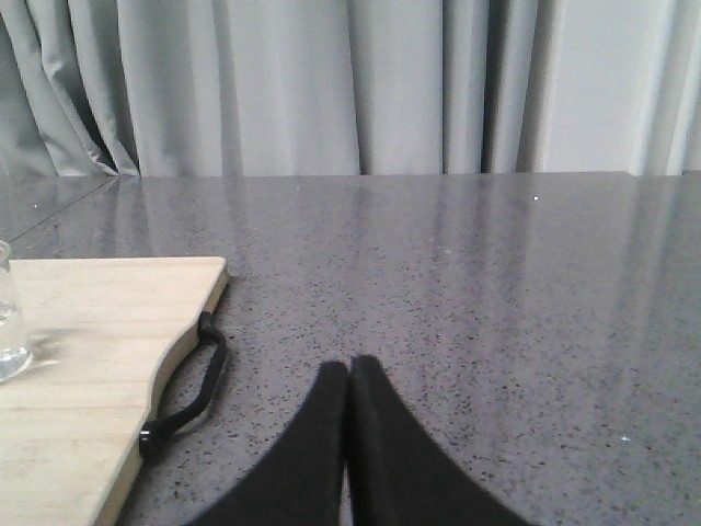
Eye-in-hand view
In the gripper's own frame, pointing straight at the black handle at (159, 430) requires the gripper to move down.
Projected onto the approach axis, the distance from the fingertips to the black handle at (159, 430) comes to 0.097 meters.
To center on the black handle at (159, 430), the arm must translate left.
